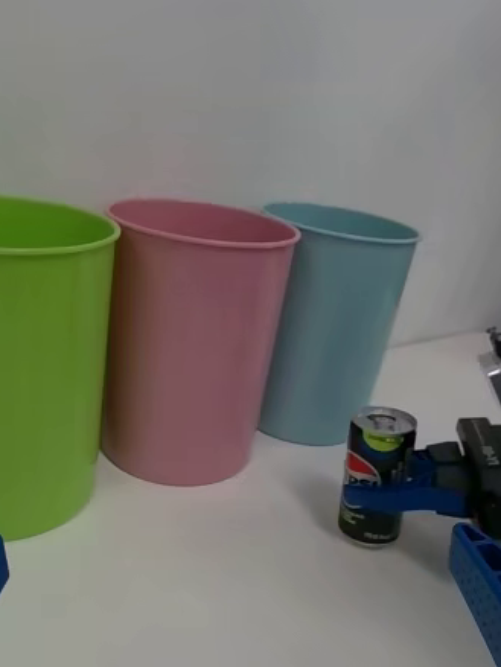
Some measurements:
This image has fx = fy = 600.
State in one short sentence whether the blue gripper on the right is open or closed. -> The blue gripper is closed around a soda can.
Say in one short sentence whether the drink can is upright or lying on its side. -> The drink can is upright.
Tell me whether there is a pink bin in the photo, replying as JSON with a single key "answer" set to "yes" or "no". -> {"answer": "yes"}
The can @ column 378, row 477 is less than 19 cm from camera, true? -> no
